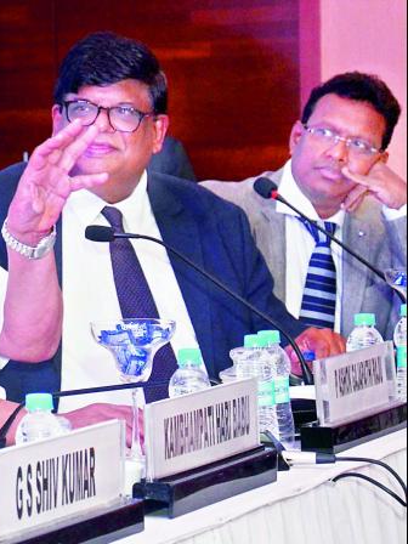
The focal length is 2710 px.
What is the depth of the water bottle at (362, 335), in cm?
410.4
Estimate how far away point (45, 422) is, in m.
3.435
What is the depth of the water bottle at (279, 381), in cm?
380.8
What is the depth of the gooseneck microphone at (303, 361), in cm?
394.3
